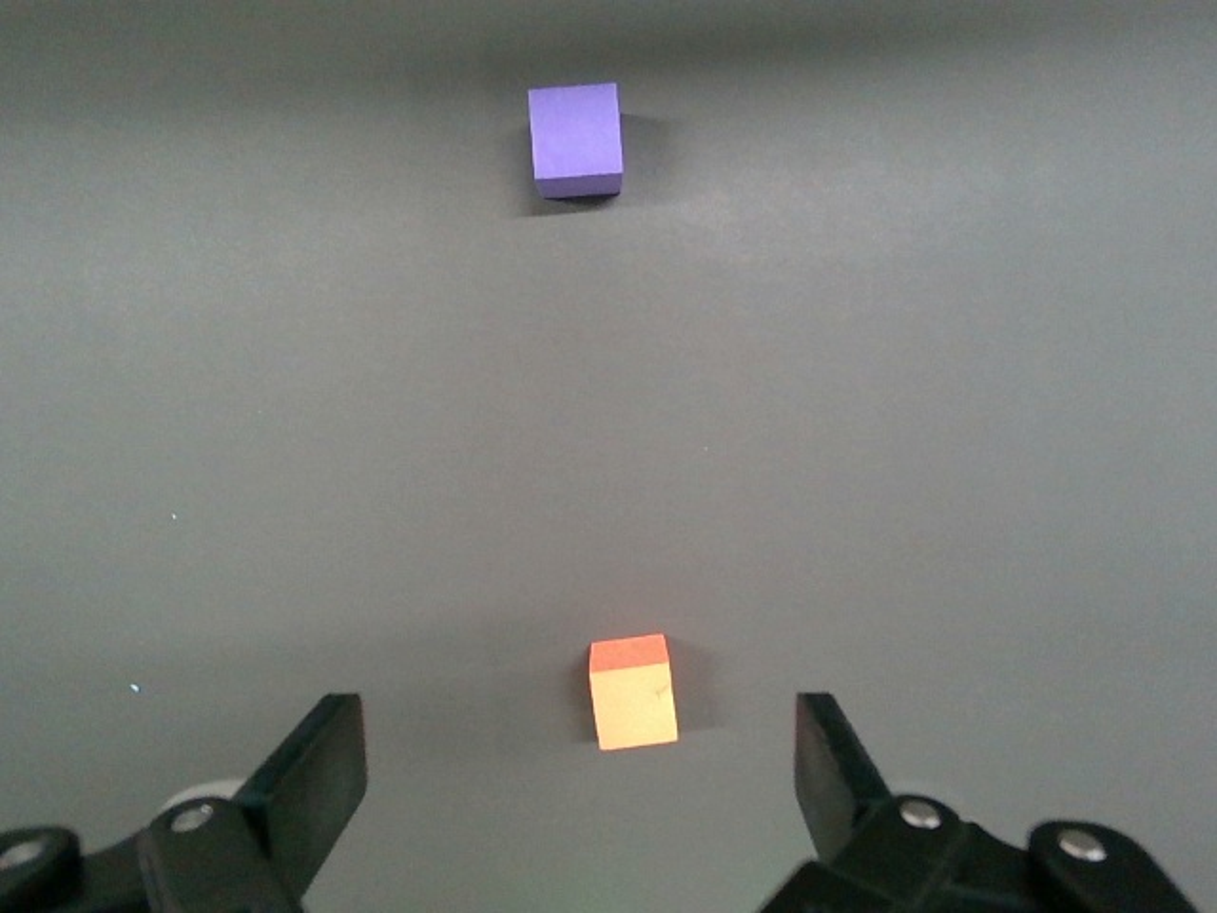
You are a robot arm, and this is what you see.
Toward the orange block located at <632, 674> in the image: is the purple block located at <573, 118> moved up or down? down
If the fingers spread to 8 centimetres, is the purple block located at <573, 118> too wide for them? no
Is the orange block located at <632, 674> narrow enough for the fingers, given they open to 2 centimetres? no
